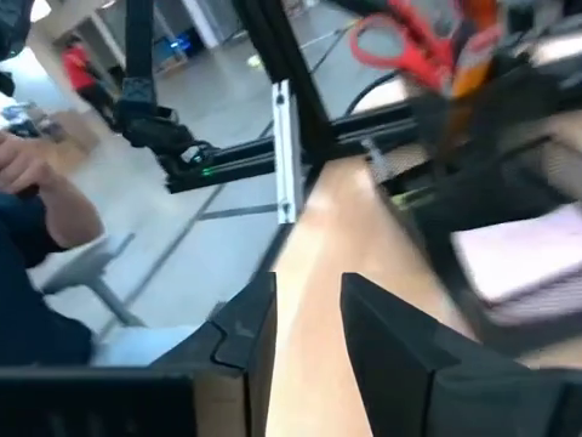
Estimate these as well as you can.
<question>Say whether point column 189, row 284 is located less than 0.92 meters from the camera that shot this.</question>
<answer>no</answer>
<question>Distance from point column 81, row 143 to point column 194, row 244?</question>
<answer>4.18 meters</answer>
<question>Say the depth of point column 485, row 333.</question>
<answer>0.23 meters</answer>
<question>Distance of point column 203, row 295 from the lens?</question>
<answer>1.71 meters</answer>
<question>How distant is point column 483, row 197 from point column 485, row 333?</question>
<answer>0.10 meters</answer>
